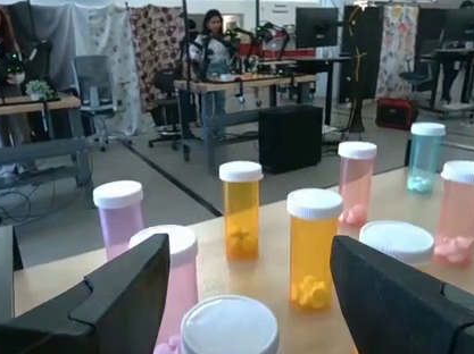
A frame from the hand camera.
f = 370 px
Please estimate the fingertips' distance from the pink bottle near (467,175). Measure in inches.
6.5 inches
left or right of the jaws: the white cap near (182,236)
left
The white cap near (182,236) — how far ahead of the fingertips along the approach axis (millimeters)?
34 millimeters
